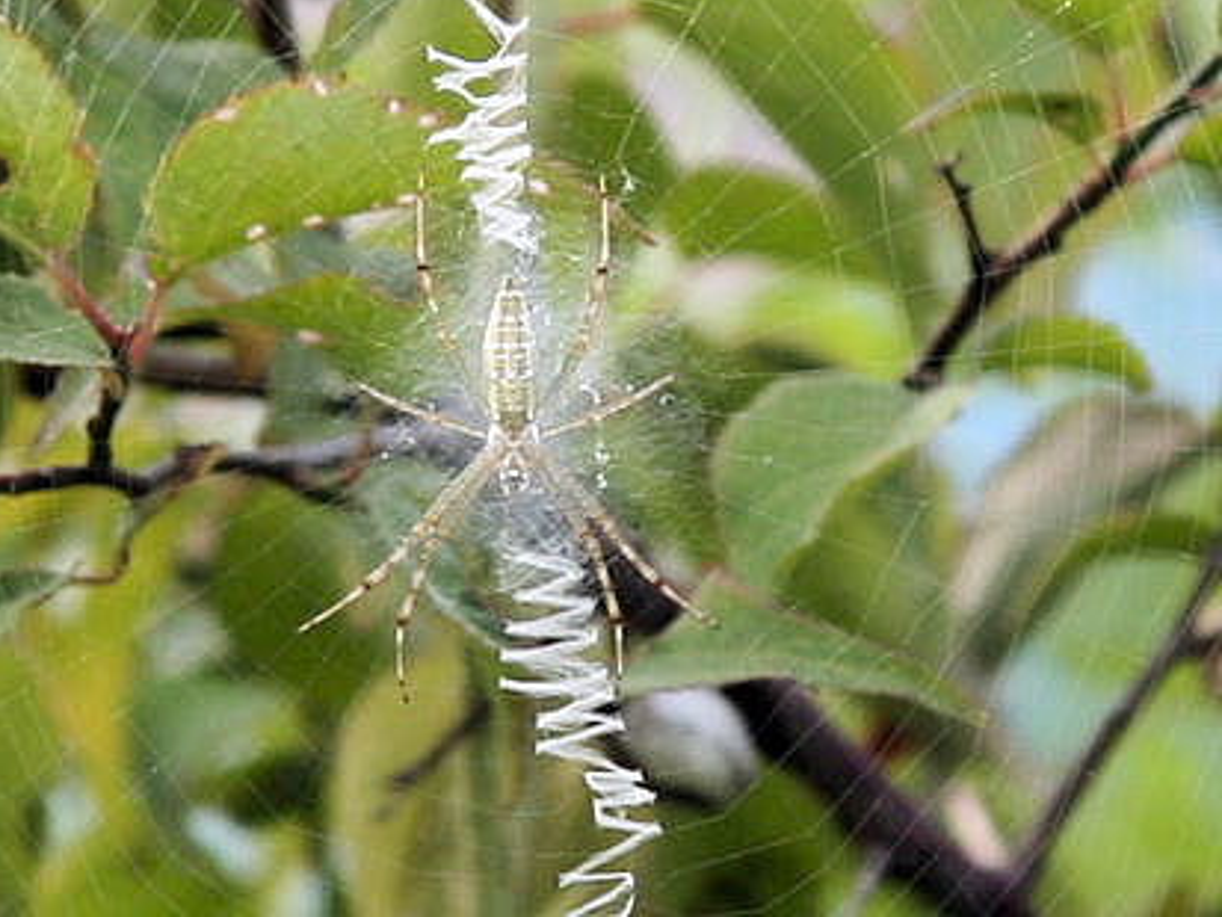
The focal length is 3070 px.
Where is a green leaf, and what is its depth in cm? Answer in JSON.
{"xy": [782, 658], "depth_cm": 21.4}
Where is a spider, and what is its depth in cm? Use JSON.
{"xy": [513, 445], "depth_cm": 29.4}
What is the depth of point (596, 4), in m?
0.230
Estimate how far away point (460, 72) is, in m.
0.220
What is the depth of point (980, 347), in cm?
23.2
